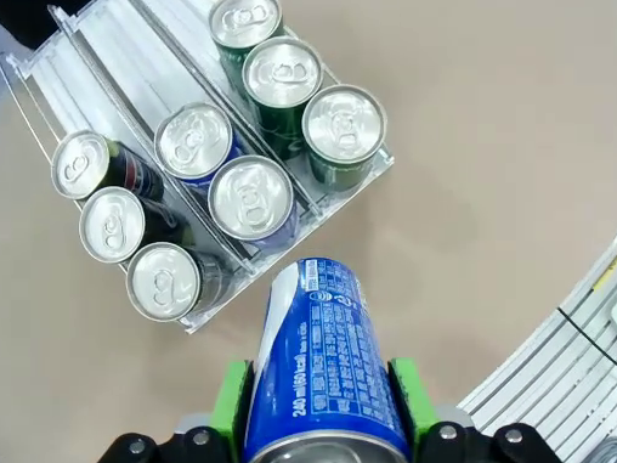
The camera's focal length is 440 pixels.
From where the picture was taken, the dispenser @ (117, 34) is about 420 millimetres away.
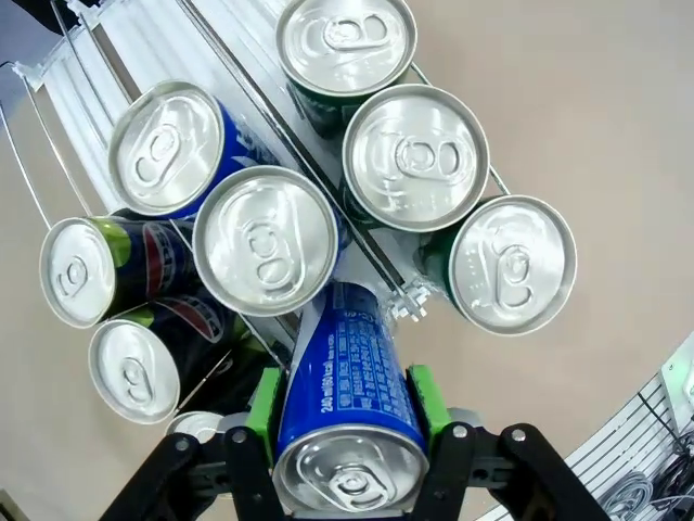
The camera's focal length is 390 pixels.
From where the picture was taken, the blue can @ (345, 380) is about 117 millimetres away.
